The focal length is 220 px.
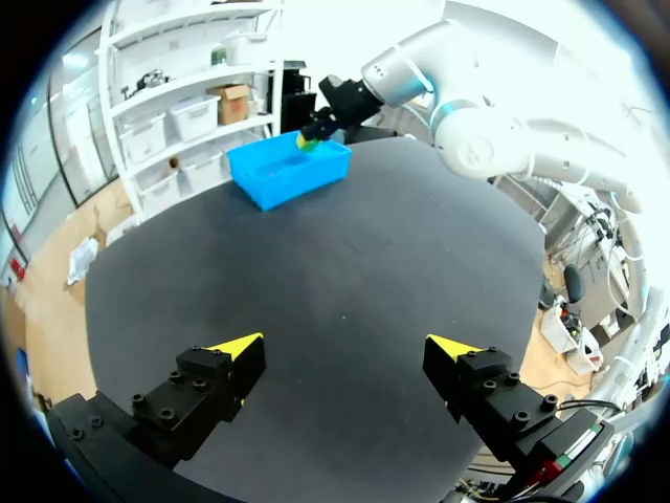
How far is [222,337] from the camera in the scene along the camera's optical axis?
0.233 meters

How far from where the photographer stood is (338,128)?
36.1 centimetres

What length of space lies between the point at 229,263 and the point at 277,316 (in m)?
0.117

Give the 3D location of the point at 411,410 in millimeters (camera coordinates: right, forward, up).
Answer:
(81, 208, -183)

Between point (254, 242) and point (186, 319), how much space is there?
16.2 centimetres

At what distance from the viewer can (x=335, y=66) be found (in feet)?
5.502

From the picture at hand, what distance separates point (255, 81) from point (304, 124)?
0.600 m

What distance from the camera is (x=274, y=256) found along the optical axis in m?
0.324

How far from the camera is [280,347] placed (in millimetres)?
241

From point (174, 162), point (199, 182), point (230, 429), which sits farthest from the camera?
point (199, 182)

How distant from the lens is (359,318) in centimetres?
28.2

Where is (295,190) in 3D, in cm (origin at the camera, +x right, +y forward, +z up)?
(-9.6, 41.3, 13.0)

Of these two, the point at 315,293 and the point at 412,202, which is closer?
the point at 315,293

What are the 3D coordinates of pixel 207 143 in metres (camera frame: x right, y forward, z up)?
(-1.012, 1.249, 0.841)

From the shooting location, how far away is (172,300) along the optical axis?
0.242 metres

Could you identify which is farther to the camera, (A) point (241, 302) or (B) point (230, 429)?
(A) point (241, 302)

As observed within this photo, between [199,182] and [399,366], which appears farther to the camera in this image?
[199,182]

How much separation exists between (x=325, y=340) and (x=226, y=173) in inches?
61.60

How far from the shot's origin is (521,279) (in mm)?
380

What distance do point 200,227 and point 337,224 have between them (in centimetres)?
25.5

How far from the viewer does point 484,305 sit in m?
0.322

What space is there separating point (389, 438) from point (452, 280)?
0.269m

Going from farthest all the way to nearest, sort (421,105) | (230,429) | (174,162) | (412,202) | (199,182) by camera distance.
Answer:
(421,105) > (199,182) > (174,162) > (412,202) > (230,429)
